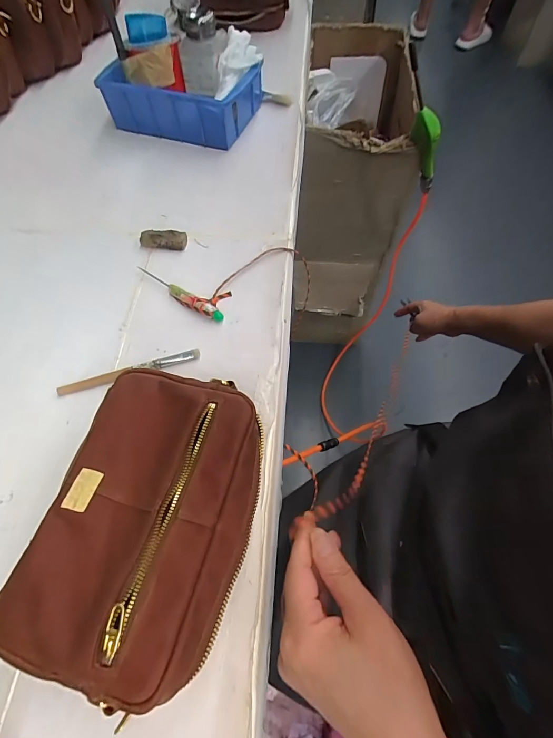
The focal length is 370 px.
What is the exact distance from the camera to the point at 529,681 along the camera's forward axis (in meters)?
0.203

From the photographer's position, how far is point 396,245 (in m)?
0.875

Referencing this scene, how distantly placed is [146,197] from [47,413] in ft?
1.174

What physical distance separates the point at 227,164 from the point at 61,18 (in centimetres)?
39.3

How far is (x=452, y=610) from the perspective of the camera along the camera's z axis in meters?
0.307

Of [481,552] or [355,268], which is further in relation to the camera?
[355,268]

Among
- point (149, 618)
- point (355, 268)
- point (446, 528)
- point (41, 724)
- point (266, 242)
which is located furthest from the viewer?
point (355, 268)

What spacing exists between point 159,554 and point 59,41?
80.9cm

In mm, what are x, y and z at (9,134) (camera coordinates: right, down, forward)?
(-387, -340, 536)

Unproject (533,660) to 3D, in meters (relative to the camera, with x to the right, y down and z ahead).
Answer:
(0.141, 0.159, 0.202)

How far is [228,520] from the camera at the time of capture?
23.3cm

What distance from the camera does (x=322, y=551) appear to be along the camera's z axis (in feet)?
0.832

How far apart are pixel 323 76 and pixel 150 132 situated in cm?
55.2

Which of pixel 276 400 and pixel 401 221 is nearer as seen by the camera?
pixel 276 400

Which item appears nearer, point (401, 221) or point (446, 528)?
point (446, 528)

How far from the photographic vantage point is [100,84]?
500 millimetres

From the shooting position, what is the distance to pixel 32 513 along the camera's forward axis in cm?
29.5

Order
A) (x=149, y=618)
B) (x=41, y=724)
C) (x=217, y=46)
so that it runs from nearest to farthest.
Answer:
(x=149, y=618) < (x=41, y=724) < (x=217, y=46)

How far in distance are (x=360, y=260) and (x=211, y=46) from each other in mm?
540

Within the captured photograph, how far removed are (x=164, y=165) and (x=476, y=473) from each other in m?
0.534

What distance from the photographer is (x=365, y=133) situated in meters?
0.648

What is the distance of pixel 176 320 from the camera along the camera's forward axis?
1.244 feet

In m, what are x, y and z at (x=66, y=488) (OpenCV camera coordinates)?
(-0.140, 0.079, 0.245)
